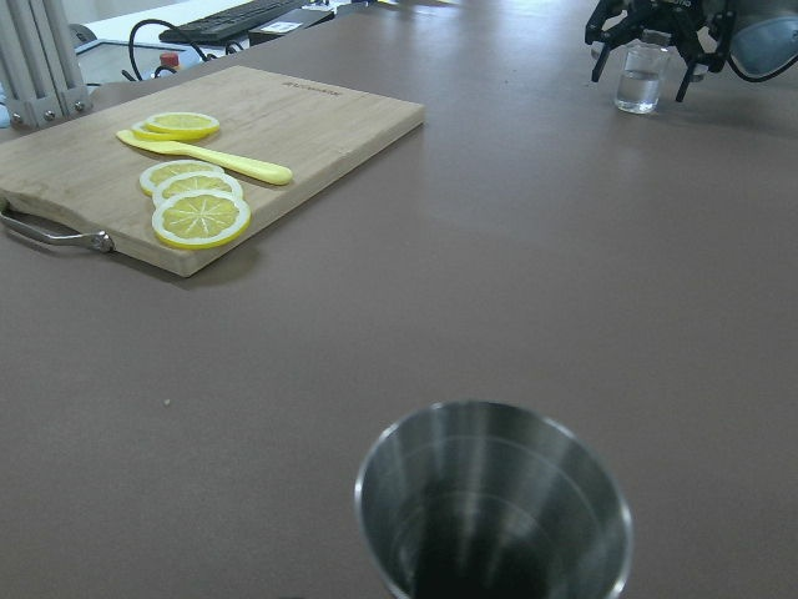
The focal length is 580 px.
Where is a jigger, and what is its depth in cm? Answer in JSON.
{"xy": [483, 502], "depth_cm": 12.5}
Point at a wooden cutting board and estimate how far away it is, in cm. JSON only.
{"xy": [67, 174], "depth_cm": 41.6}
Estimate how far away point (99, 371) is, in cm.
28.4
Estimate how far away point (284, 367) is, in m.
0.291
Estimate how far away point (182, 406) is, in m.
0.268
